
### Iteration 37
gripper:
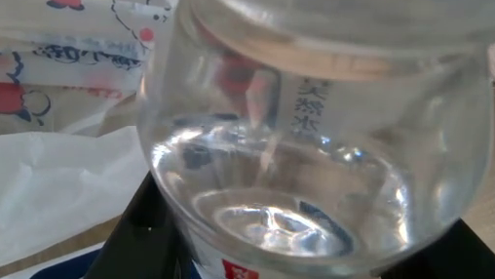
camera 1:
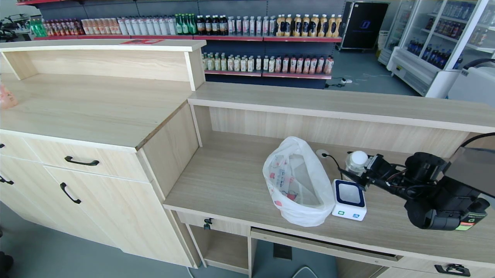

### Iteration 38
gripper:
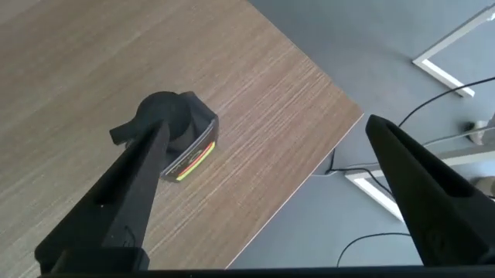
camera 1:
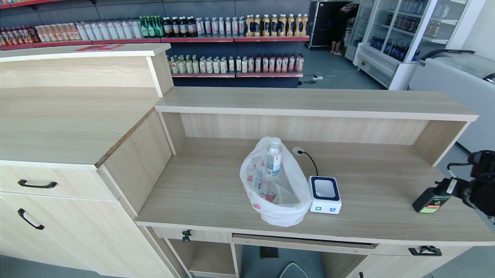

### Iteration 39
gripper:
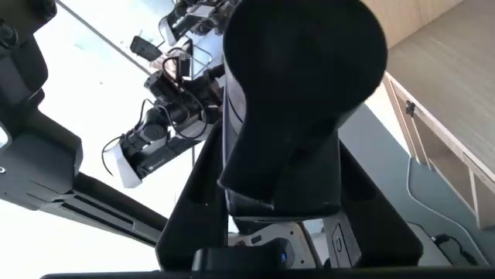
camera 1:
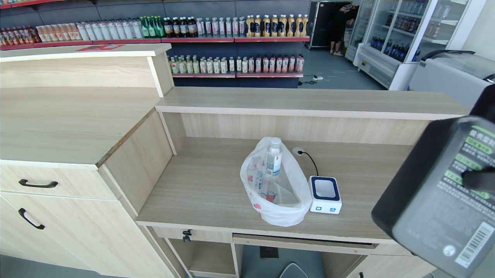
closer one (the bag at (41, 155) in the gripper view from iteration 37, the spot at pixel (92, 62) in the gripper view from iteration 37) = The bag at (41, 155) in the gripper view from iteration 37.
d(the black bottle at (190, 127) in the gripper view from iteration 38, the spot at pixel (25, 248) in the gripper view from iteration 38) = 21.7 cm.
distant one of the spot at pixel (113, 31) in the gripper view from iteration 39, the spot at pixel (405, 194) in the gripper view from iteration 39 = The spot at pixel (113, 31) in the gripper view from iteration 39.
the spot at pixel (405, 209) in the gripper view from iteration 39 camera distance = 114.3 cm.
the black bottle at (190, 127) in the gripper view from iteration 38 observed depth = 15.4 cm.
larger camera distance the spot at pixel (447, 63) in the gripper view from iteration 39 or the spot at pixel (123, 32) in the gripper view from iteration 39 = The spot at pixel (123, 32) in the gripper view from iteration 39.
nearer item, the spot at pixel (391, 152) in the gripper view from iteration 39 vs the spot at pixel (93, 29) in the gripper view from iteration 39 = The spot at pixel (391, 152) in the gripper view from iteration 39.
